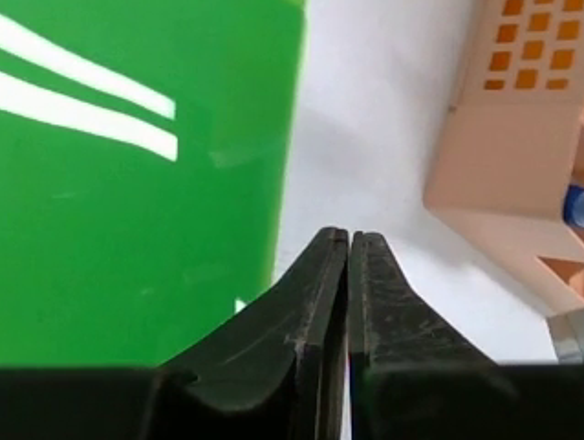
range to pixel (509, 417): 33 mm
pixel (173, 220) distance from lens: 294 mm
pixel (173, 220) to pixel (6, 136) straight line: 74 mm
